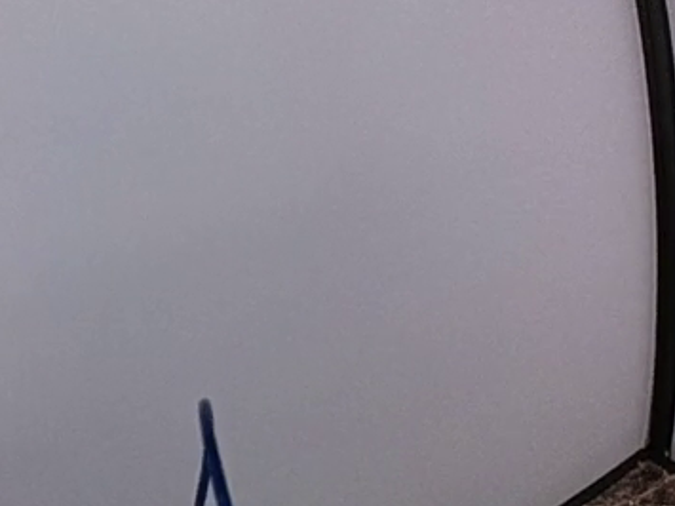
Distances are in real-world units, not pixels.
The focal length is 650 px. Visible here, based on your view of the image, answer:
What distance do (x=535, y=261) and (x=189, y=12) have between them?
462mm

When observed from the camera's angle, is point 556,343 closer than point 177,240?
No

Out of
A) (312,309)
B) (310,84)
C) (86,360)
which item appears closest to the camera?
(86,360)

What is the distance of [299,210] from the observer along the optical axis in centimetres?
57.4

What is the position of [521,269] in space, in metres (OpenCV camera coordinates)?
(0.208, 0.018, 0.716)

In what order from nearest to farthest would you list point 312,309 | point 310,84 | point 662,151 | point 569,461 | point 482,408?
point 310,84, point 312,309, point 482,408, point 662,151, point 569,461

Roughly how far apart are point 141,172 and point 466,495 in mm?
544

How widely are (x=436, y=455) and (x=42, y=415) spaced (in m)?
0.430

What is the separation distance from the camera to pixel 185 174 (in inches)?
20.43

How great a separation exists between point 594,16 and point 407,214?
1.139ft

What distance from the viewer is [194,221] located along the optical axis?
20.93 inches

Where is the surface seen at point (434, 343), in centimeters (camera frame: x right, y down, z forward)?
(10.3, 9.4, 67.9)

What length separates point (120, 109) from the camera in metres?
0.483

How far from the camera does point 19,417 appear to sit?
49.4 centimetres

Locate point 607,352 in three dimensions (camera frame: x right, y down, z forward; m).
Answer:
(0.367, 0.134, 0.827)

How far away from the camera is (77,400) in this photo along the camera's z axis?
20.29 inches

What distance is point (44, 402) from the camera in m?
0.503

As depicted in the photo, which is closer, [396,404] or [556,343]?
[396,404]

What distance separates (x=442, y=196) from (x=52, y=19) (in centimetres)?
39.6

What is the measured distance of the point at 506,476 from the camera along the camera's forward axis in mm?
782

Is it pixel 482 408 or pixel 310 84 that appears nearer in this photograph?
pixel 310 84

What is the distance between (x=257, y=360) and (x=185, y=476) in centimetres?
13.2

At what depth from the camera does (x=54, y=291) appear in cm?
48.8
